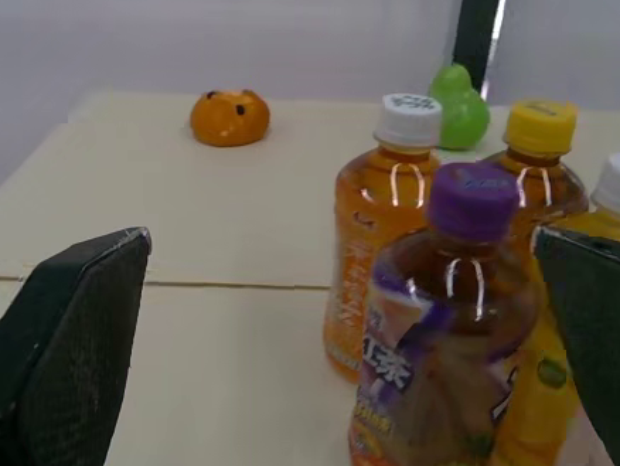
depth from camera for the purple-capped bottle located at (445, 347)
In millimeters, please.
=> 193 millimeters
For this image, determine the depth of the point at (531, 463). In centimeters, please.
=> 25.4 centimeters
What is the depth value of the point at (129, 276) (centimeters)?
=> 9.1 centimeters
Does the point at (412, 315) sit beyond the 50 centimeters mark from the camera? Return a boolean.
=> false
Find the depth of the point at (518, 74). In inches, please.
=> 34.3 inches
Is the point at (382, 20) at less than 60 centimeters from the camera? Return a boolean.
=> false
